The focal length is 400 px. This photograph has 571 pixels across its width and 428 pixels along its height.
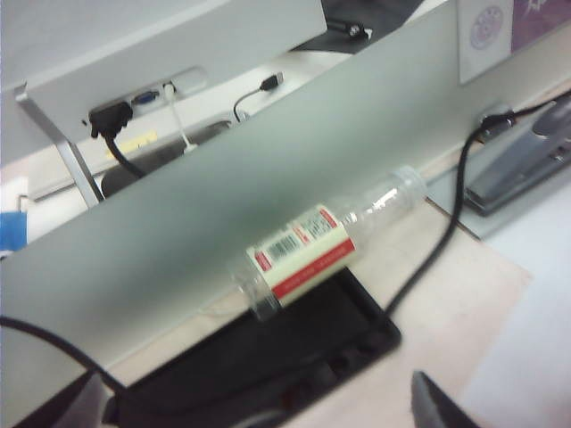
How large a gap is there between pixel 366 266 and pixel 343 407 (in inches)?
5.12

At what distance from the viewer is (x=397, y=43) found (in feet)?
1.091

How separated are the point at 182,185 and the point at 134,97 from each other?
0.518 ft

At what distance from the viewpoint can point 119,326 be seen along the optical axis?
38.7 centimetres

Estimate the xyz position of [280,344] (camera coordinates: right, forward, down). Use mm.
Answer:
(-11, 355, 114)

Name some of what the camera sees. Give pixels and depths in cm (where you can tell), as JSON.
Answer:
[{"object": "grey partition", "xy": [268, 178], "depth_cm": 35.9}, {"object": "clear plastic bottle", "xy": [308, 251]}, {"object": "black tray", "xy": [294, 349], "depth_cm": 34.7}]

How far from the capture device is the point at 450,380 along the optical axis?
0.998 ft

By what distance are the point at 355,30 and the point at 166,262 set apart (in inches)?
16.05

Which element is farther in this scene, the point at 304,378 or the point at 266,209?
the point at 266,209

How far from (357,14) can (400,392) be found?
52.0cm

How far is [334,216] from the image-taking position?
36.2 centimetres

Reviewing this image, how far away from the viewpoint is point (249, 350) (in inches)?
14.25

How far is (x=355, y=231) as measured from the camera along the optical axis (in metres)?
0.367

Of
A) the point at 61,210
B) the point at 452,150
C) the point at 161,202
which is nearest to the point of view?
the point at 161,202

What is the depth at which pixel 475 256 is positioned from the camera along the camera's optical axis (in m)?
0.363

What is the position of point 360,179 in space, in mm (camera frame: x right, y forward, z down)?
(69, 410, -36)

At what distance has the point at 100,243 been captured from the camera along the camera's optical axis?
1.053 ft

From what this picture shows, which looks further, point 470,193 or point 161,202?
point 470,193
